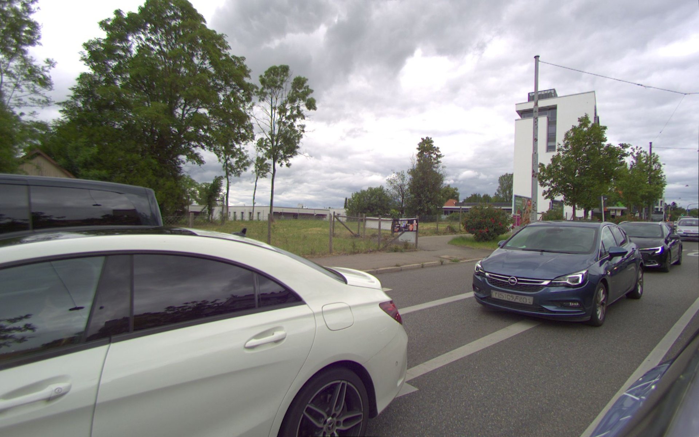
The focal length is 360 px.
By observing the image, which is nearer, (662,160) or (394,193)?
(662,160)

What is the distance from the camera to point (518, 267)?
5218 millimetres

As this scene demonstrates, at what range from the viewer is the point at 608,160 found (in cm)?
2428

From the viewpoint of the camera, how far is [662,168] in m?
42.4

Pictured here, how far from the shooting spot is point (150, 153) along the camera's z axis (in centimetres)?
2412

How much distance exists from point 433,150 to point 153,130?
49.7 meters

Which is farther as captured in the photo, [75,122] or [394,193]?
[394,193]

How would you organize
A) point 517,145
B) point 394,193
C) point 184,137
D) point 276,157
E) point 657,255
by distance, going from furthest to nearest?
point 517,145 → point 394,193 → point 276,157 → point 184,137 → point 657,255

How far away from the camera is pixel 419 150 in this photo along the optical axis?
217ft

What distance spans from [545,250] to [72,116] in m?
25.8

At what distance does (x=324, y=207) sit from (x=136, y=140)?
56.8 metres

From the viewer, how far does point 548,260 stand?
5.22 m

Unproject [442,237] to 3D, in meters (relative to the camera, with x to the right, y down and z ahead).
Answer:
(5.83, 1.33, 21.64)

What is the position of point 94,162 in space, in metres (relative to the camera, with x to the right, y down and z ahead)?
(-14.08, -2.81, 20.30)

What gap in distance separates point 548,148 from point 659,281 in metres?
72.0

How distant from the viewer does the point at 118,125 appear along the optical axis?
73.9 ft

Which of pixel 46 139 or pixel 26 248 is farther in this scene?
pixel 46 139

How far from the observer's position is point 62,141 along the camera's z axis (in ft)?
66.4

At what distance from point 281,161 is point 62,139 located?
16.1m

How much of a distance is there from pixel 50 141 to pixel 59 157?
2243 millimetres

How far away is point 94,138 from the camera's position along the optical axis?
20363 millimetres

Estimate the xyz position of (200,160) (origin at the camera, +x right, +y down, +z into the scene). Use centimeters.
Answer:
(-946, -342, 2369)

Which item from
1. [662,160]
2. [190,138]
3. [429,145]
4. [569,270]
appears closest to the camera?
[569,270]
